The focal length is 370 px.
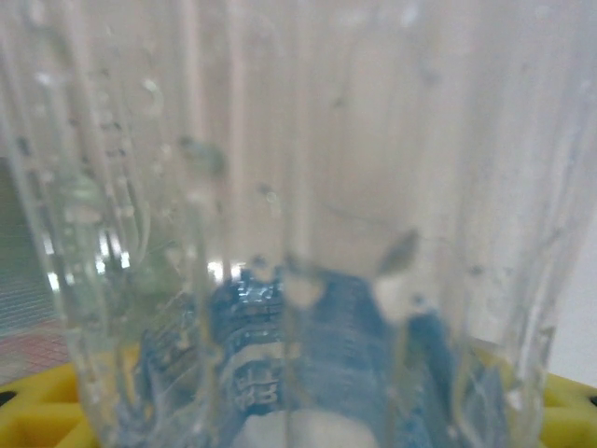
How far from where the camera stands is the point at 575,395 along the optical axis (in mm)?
64

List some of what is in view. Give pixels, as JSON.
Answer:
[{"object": "clear blue-labelled bottle", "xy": [298, 234]}]

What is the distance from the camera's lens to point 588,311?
166 mm

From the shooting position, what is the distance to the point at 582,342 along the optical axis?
6.58 inches

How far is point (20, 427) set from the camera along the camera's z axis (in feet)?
0.179

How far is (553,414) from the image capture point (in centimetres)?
5.8

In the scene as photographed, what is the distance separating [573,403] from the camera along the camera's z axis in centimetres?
6.1

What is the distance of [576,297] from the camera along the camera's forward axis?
0.167 m

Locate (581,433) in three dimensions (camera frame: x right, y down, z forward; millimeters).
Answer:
(42, 31, 54)

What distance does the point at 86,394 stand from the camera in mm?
66
